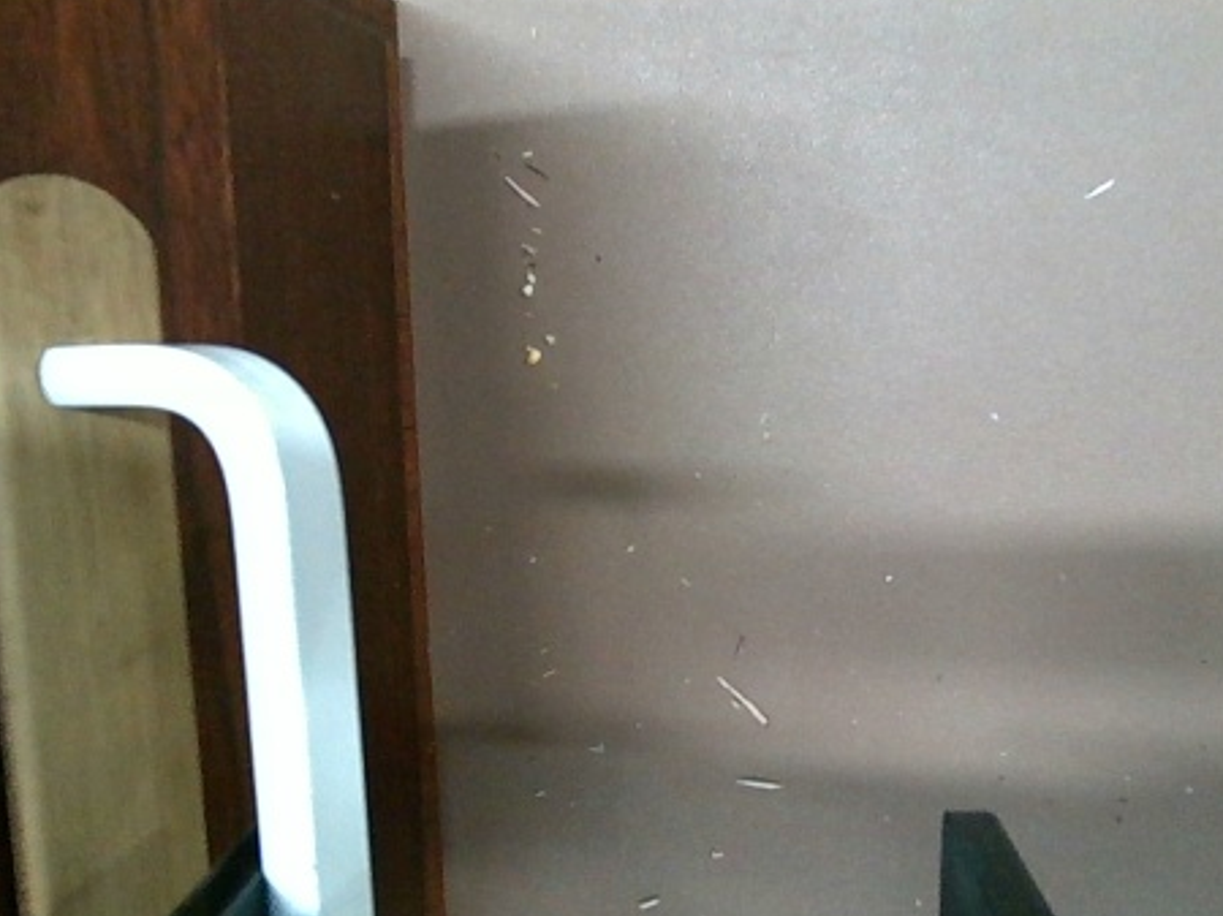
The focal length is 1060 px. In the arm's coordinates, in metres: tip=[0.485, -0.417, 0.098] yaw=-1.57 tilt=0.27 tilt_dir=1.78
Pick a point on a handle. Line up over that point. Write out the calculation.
Handle: pixel (300, 686)
Spot straight below the gripper: (770, 638)
Offset right in the image ≈ -0.024 m
Offset up in the image ≈ 0.042 m, ignoring height (the point only appears below the landing spot because of the viewpoint)
Image right, in the arm's axes = (cos(yaw), sin(yaw)) = (cos(-1.57), sin(-1.57)) = (0.001, -1.000)
Image up, in the arm's axes = (-sin(yaw), cos(yaw)) = (1.000, 0.001)
Move = offset right · image right + offset up · image up = -0.024 · (0.001, -1.000) + 0.042 · (1.000, 0.001) = (0.042, 0.024) m
Target = tip + move = (0.485, -0.417) + (0.042, 0.024) = (0.527, -0.393) m
Length of the move = √(0.042² + 0.024²) = 0.048 m
Already lined up (within 0.02 m)? 0.048 ≥ 0.02, so no
